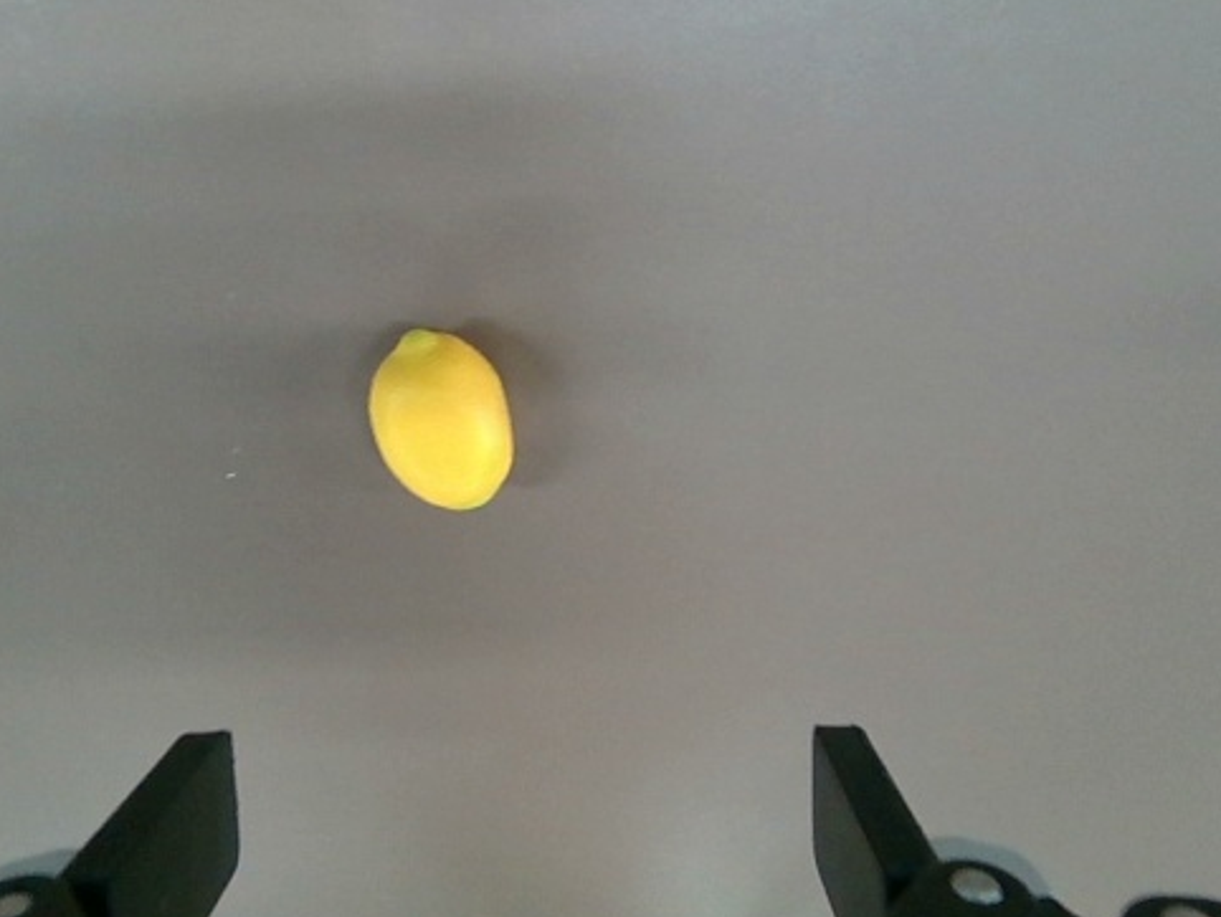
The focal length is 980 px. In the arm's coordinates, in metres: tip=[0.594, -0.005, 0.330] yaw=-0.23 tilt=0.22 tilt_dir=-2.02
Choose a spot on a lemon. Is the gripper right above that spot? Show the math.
Lemon: pixel (444, 424)
Where the gripper would land: (591, 291)
Error right in the picture ≈ -0.066 m
Error up in the picture ≈ -0.048 m
Picture right, in the arm's axes = (cos(yaw), sin(yaw)) = (cos(-0.23), sin(-0.23)) = (0.974, -0.228)
Picture up, in the arm's axes = (-sin(yaw), cos(yaw)) = (0.228, 0.974)
Move = error right × picture right + error up × picture up = -0.066 × (0.974, -0.228) + (-0.048) × (0.228, 0.974) = (-0.075, -0.032) m
Goal = tip + move = (0.594, -0.005) + (-0.075, -0.032) = (0.519, -0.037) m
Distance to move = √((-0.075)² + (-0.032)²) = 0.082 m
Lined up (within 0.02 m)? 0.082 ≥ 0.02, so no
